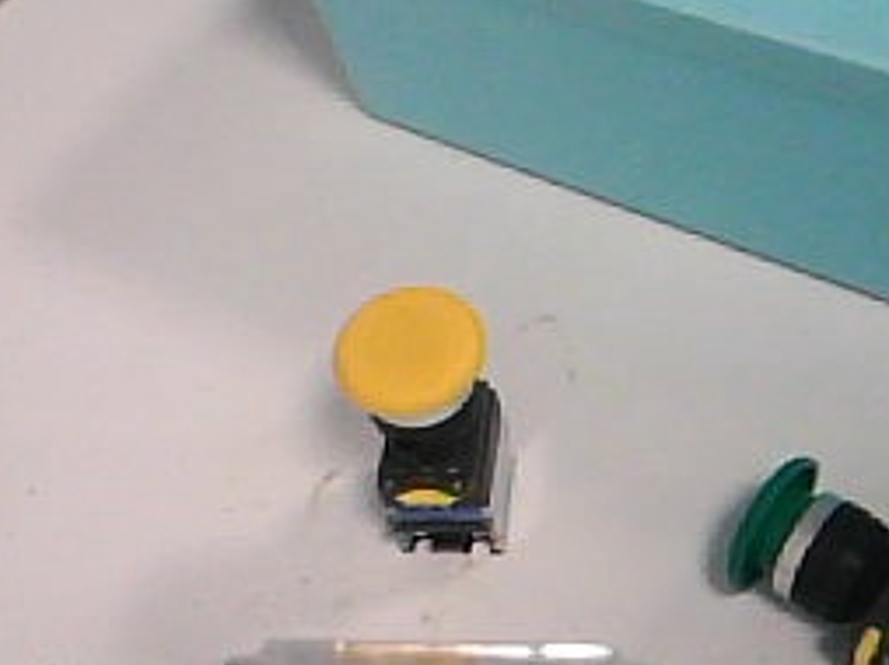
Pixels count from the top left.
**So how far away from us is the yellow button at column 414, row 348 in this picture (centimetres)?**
41 cm

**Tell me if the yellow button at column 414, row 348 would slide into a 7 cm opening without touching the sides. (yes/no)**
yes

